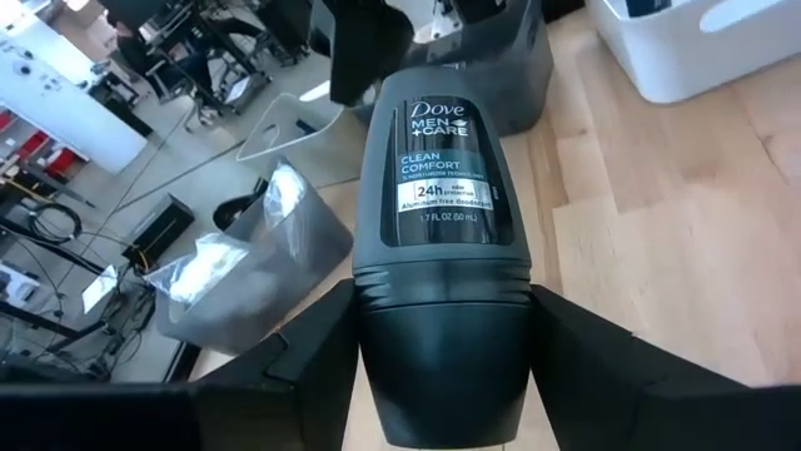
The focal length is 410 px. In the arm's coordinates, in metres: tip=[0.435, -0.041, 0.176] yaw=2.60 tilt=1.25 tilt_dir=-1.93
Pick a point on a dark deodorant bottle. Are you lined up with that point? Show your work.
Dark deodorant bottle: pixel (441, 256)
Where the gripper would land if lowered vertically: (441, 299)
Error right in the image ≈ 0.010 m
Error up in the image ≈ -0.008 m, ignoring height (the point only appears above the landing spot because of the viewpoint)
Image right, in the arm's axes = (cos(yaw), sin(yaw)) = (cos(2.60), sin(2.60)) = (-0.857, 0.516)
Image up, in the arm's axes = (-sin(yaw), cos(yaw)) = (-0.516, -0.857)
Move = error right × image right + error up × image up = 0.010 × (-0.857, 0.516) + (-0.008) × (-0.516, -0.857) = (-0.004, 0.012) m
Goal = tip + move = (0.435, -0.041) + (-0.004, 0.012) = (0.431, -0.029) m
Length of the move = √((-0.004)² + 0.012²) = 0.013 m
Lined up (within 0.02 m)? 0.013 < 0.02, so yes
